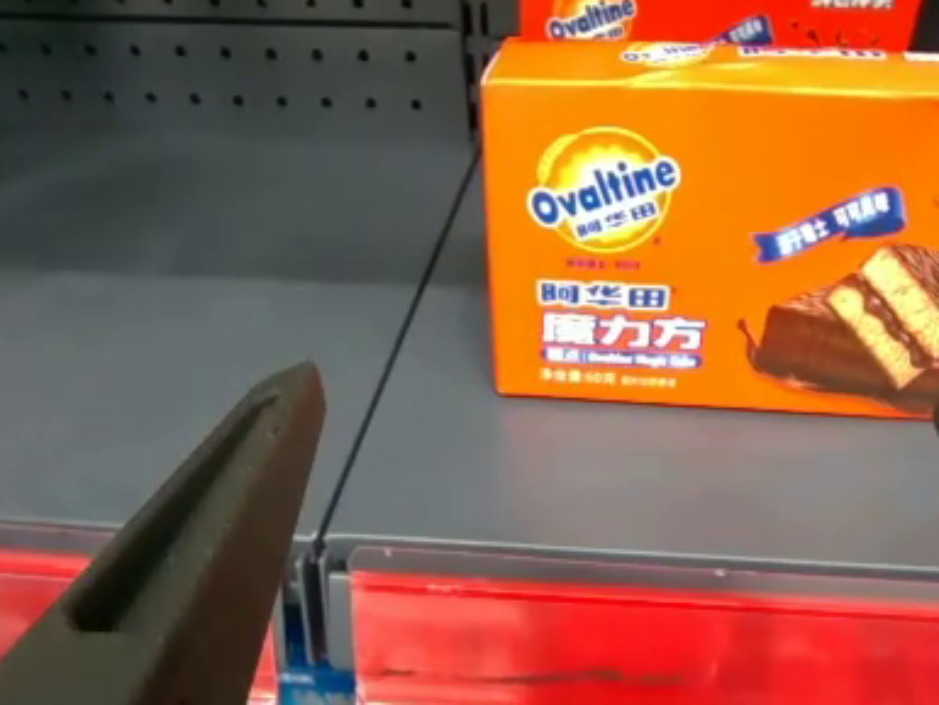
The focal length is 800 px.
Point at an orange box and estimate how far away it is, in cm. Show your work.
Location: (813, 225)
Edge pixels: (829, 411), (843, 50)
Apparent size = √((843 − 829)² + (411 − 50)²) = 361 px
True size ≈ 11.2 cm
Depth = focal length × true size / apparent size = 800 × 11.2 / 361 = 24.8 cm
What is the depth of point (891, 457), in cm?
25.6
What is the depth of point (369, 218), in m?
0.377
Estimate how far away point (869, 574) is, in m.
0.218
